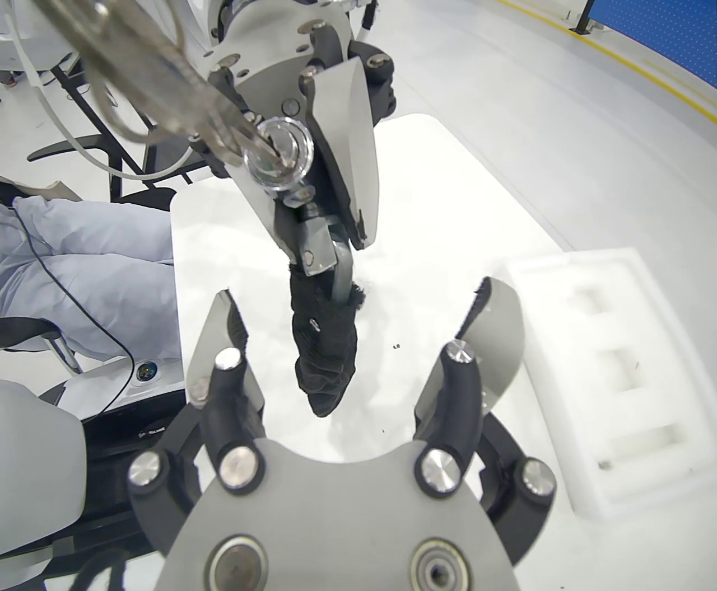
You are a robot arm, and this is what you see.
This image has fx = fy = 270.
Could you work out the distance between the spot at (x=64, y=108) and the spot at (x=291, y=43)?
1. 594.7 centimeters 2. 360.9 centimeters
2.
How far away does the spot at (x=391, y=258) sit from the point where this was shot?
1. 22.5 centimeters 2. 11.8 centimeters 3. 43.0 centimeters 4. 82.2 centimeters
3.
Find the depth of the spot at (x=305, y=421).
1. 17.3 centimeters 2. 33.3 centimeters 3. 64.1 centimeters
2.
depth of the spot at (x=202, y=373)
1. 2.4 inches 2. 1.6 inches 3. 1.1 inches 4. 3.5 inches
4.
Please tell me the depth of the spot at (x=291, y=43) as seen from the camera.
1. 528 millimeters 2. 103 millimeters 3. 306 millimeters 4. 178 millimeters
2.
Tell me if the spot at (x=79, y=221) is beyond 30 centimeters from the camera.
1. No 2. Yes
2.
